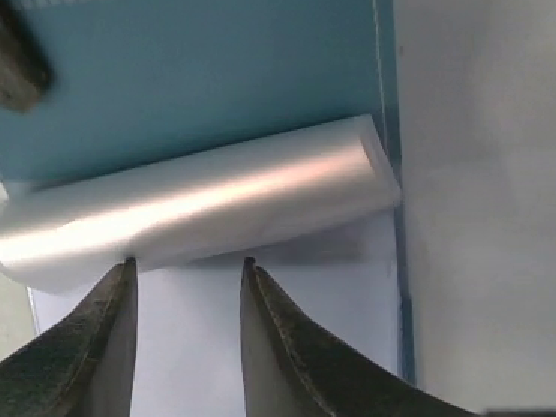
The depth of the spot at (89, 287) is 157 millimetres.
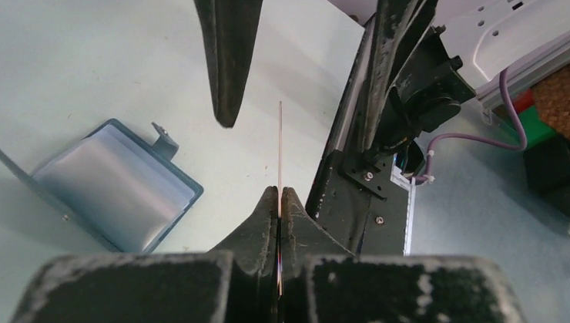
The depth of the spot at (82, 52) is 309 millimetres.
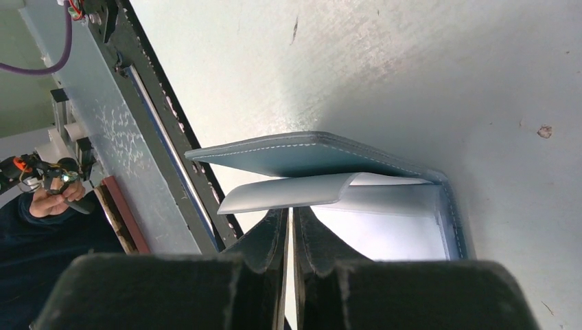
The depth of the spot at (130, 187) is 551 millimetres.
